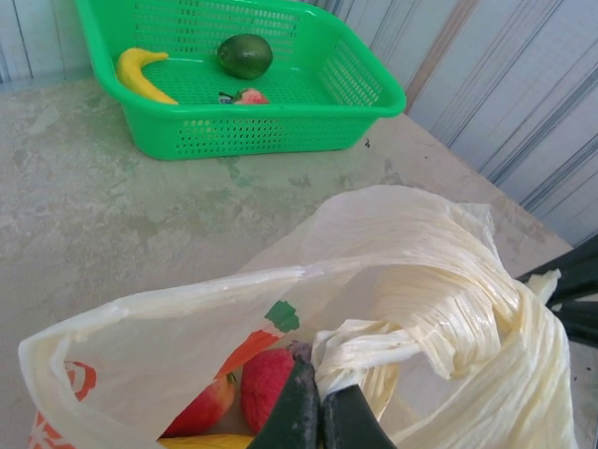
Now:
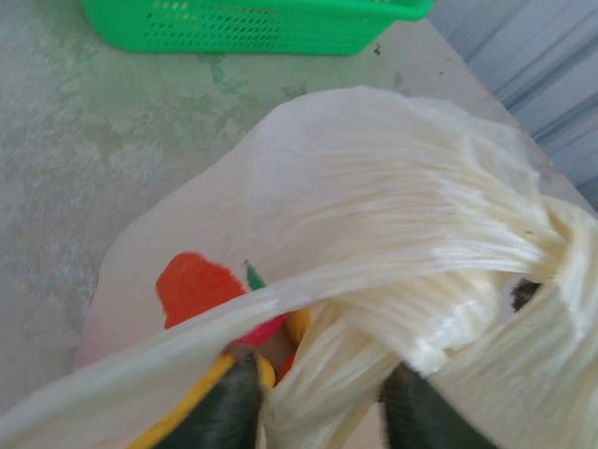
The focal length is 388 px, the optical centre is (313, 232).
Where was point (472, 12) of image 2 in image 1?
[446, 107]
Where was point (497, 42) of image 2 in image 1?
[472, 128]
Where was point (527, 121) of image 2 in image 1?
[512, 191]
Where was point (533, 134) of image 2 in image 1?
[521, 202]
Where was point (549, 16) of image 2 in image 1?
[510, 104]
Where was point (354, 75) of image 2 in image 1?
[349, 165]
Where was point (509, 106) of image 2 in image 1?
[493, 180]
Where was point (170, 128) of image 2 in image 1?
[196, 216]
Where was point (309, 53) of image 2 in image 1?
[309, 150]
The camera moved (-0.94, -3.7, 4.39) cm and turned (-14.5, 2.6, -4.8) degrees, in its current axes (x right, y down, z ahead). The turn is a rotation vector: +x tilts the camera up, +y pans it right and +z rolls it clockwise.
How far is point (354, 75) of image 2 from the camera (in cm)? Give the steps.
Same point in image 1: (349, 165)
Lens distortion: small
Corrected for the turn = (349, 165) rotated by (14.5, -2.6, 4.8) degrees = (344, 60)
Shift in y = 60 − 75 = -15 px
Pixels from centre = 60 − 232 = -172 px
Depth = (focal length × move down − pixels from centre × move ahead) ÷ shift = (388 × (-3.7) − (-172) × 4.39) ÷ (-15) = (-1435.6 − (-755.08)) ÷ (-15) = -680.52 ÷ (-15) = 45.4 cm
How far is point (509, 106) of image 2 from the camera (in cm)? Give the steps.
Same point in image 1: (493, 180)
Lens distortion: small
Corrected for the turn = (493, 180) rotated by (14.5, -2.6, 4.8) degrees = (491, 92)
Shift in x = 491 − 509 = -18 px
Pixels from centre = 491 − 313 = 178 px
Depth = (focal length × move right − pixels from centre × move ahead) ÷ shift = (388 × (-0.94) − 178 × 4.39) ÷ (-18) = (-364.72 − 781.42) ÷ (-18) = -1146.14 ÷ (-18) = 63.7 cm
